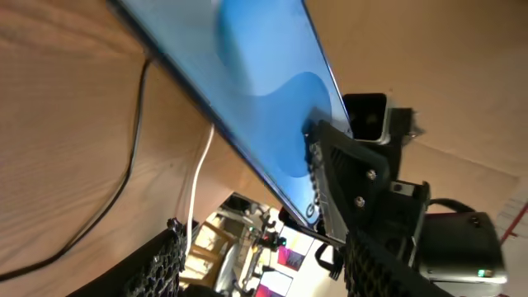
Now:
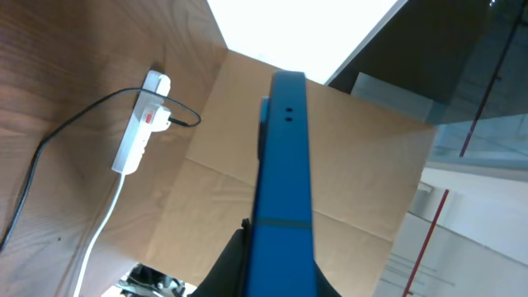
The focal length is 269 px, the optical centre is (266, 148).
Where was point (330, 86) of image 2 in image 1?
out of view
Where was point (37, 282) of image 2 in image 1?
[160, 203]
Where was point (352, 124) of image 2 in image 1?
[476, 31]
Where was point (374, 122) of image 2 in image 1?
[511, 23]
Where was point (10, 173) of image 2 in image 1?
[124, 100]
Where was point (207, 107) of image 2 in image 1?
hidden
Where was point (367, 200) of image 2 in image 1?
[487, 128]
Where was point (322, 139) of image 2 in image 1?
[431, 54]
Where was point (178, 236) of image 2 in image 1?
hidden
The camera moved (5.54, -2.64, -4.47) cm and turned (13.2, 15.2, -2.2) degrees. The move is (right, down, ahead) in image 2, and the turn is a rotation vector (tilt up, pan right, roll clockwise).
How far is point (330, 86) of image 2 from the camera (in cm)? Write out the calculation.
Same point in image 1: out of view, so can't triangulate
Depth ≈ 90.6 cm
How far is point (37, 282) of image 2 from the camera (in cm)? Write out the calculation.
Same point in image 1: (160, 203)
Lens distortion: small
With the camera's turn undone = (160, 203) rotated by (-13.2, -15.2, 2.2) degrees = (46, 282)
Disparity in x = 46 − 37 = 9 px, too small to triangulate
Depth ≈ 42.5 cm
